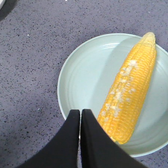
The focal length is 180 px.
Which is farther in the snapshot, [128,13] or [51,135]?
[128,13]

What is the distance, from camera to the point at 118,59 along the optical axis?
12.60 inches

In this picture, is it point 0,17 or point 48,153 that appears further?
point 0,17

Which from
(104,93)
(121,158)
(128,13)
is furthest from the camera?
(128,13)

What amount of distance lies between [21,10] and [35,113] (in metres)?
0.22

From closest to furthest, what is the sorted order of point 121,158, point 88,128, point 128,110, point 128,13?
point 121,158 < point 88,128 < point 128,110 < point 128,13

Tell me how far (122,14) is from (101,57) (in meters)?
0.12

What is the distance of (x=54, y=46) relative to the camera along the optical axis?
340 millimetres

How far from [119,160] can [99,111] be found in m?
0.20

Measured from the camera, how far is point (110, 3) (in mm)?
377

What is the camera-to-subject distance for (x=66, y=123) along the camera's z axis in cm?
9.5

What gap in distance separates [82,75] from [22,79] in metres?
0.10

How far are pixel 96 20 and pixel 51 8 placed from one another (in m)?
0.10

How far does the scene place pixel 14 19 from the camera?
365mm

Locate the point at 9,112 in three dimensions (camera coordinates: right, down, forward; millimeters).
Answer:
(-121, 45, 297)

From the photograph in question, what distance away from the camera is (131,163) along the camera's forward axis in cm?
6.4

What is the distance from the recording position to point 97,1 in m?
0.38

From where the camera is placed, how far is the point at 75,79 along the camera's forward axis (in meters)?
0.31

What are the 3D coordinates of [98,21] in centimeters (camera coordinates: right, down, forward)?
(2.8, -12.5, 36.1)

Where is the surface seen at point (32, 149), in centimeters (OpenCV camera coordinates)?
(-7.7, 9.7, 27.6)

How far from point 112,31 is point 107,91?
0.12 meters

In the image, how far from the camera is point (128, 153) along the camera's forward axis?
251mm

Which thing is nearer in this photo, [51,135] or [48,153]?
[48,153]
